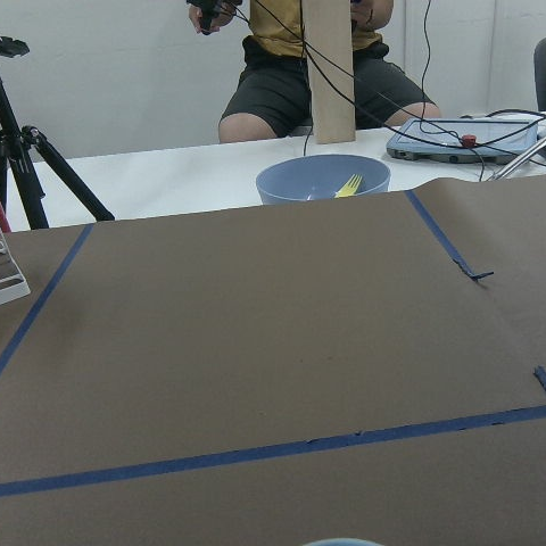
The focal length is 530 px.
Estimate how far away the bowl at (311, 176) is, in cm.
77.9
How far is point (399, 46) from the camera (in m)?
2.374
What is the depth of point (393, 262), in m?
0.523
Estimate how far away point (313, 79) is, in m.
1.170
